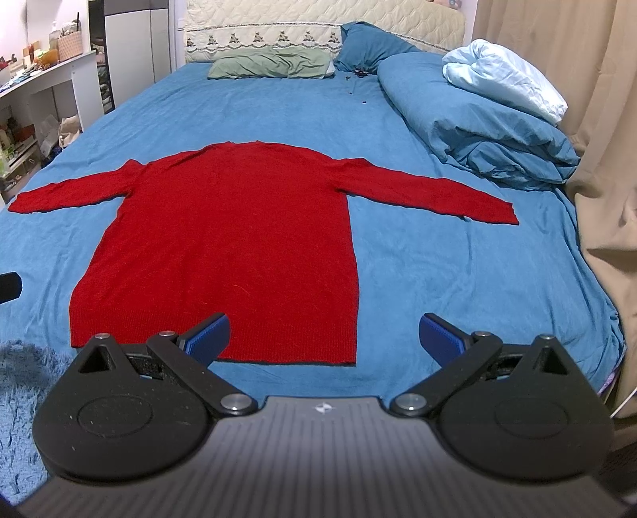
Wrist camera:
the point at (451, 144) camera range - 28 inches.
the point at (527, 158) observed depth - 26 inches.
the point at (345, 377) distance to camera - 13 inches.
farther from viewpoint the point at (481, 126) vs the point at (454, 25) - The point at (454, 25).
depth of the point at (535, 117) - 25 inches.
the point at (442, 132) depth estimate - 28 inches.
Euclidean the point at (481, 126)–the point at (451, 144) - 4 inches.
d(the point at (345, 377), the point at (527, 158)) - 30 inches.
